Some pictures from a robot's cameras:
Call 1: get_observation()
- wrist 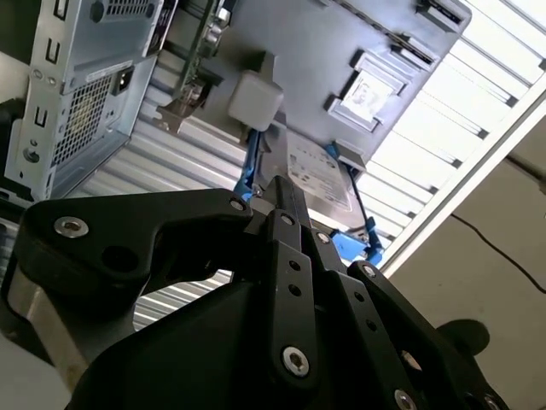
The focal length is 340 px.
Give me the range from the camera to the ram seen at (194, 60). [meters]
0.259
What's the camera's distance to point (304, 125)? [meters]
0.351
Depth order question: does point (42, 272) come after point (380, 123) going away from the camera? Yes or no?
no
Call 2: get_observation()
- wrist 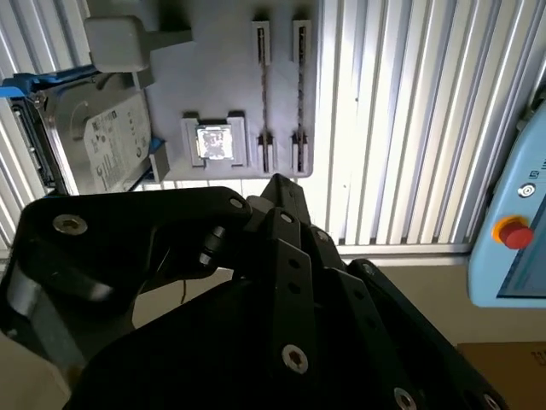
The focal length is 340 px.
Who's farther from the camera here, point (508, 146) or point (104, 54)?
point (508, 146)
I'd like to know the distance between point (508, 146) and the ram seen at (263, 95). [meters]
0.273
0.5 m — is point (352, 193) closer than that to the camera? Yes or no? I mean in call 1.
yes
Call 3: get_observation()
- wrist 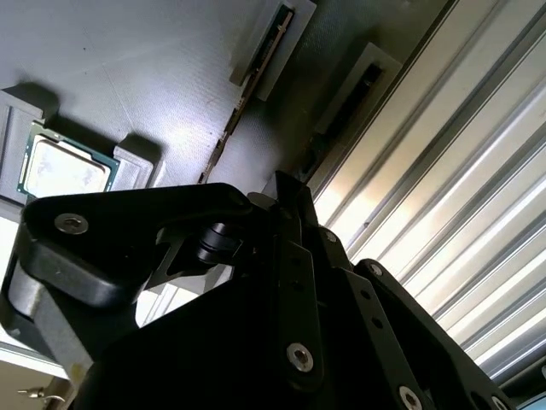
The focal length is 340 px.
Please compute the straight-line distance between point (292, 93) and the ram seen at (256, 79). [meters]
0.027
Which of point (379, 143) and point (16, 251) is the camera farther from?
point (379, 143)
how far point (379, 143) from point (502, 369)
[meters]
0.209
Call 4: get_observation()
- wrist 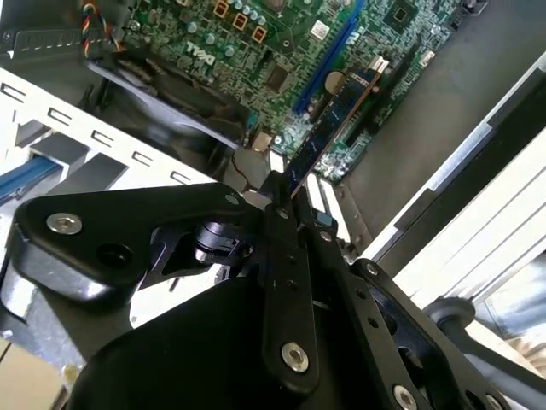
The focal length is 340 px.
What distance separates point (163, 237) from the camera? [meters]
0.090
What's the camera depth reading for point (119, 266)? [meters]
0.070
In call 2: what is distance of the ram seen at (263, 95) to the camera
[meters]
0.334
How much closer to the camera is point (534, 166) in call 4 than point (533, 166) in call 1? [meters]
0.186
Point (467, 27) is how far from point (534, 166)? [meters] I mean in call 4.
0.191
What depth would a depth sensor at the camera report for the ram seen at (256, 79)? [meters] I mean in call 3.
0.122
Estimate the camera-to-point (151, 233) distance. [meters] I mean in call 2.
0.084
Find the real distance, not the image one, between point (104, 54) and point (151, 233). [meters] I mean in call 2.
0.158
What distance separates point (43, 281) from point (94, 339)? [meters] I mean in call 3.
0.018
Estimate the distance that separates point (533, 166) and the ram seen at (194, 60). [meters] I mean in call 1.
0.581
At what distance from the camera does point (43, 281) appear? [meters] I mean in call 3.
0.070
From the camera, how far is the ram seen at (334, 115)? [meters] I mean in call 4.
0.146
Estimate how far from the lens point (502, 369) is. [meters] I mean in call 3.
0.246
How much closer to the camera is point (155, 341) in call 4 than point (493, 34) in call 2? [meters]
0.250
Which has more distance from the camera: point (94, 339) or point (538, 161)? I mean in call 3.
point (538, 161)
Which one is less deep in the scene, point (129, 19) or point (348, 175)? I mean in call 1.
point (129, 19)
